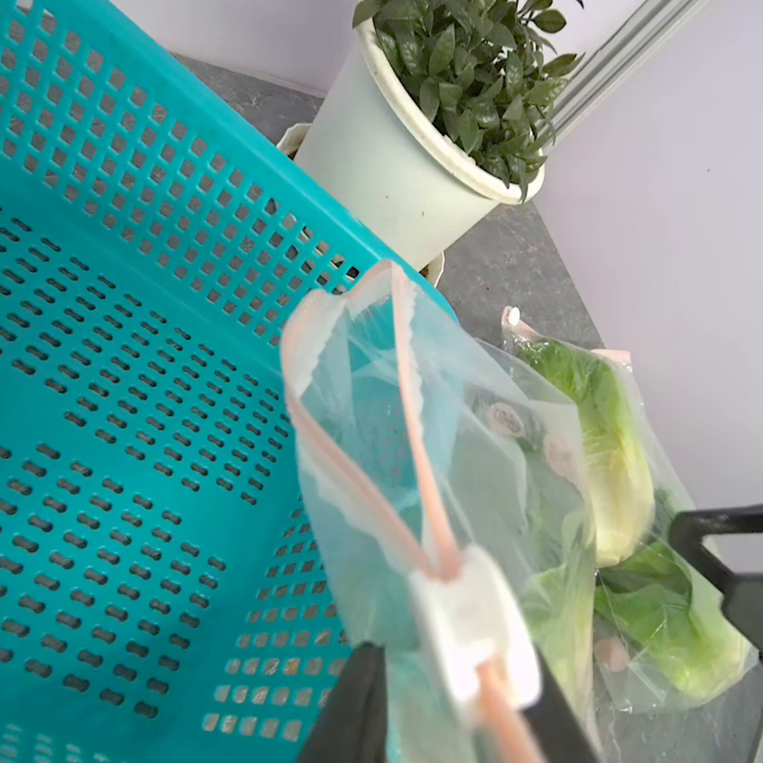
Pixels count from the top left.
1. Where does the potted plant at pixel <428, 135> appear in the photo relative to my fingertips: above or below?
In the photo, the potted plant at pixel <428, 135> is above the fingertips.
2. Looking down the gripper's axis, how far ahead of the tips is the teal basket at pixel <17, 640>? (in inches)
Around 3.1 in to go.
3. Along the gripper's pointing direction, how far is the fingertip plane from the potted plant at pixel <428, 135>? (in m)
0.272 m ahead.
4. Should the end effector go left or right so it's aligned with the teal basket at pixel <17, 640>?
Pretty sure it's left.
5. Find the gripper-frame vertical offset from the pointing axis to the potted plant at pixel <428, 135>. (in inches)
It's 2.7 in up in the gripper's frame.
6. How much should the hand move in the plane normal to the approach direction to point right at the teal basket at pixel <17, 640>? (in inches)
The gripper should go 6.5 in left and 3.7 in down.
